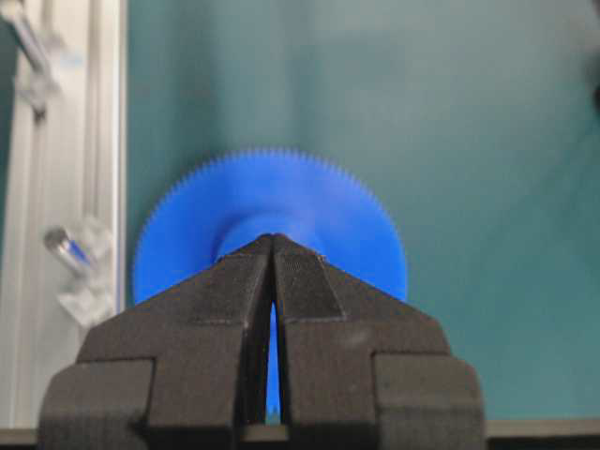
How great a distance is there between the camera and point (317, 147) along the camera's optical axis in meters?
0.395

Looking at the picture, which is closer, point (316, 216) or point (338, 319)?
point (338, 319)

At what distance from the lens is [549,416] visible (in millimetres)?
347

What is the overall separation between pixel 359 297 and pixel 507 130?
0.340 metres

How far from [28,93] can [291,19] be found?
186 millimetres

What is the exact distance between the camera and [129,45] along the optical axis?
411mm

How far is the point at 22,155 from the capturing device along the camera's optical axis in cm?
35.3

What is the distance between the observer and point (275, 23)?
426mm

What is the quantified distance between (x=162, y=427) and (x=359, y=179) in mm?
321

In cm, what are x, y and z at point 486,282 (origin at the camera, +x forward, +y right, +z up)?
(37.2, 12.3, -3.8)

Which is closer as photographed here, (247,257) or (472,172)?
(247,257)

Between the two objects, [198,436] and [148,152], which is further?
[148,152]

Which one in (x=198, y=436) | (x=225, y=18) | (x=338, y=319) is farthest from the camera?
(x=225, y=18)

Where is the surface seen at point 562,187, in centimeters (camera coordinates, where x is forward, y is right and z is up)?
(39.8, 18.3, 2.2)

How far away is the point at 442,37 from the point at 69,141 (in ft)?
0.882

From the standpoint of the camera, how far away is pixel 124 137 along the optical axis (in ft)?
1.276

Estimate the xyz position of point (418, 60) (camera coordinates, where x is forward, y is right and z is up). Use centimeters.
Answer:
(42.6, 9.3, 11.5)

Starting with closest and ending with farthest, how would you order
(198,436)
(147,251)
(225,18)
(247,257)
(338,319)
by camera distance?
(198,436), (338,319), (247,257), (147,251), (225,18)

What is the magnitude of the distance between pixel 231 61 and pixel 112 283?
0.580 feet

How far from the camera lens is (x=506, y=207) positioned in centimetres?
39.1

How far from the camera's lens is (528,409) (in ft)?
1.137

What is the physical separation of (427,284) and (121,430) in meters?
0.311

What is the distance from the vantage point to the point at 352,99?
0.411 meters
